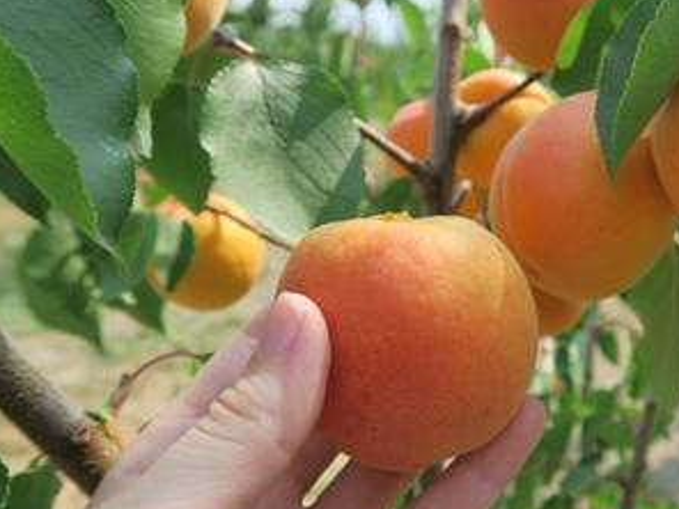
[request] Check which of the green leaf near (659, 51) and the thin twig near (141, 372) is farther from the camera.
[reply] the thin twig
